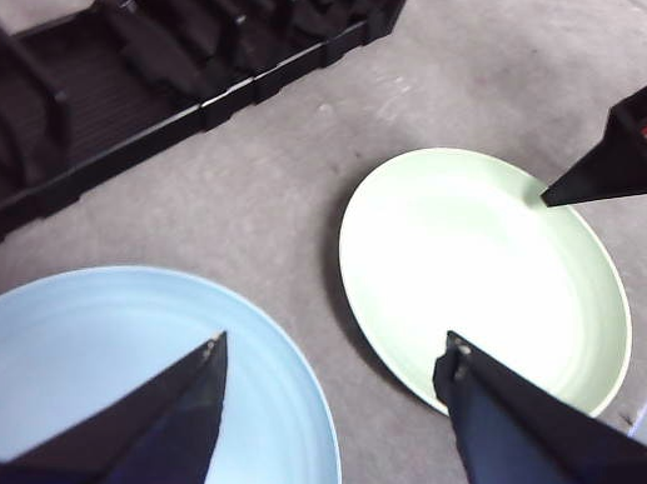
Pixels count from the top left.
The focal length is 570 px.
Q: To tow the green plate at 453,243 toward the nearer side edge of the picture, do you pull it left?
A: no
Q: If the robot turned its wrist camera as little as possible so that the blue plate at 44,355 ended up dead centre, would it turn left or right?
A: left
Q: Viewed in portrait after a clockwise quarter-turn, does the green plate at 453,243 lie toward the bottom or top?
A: bottom
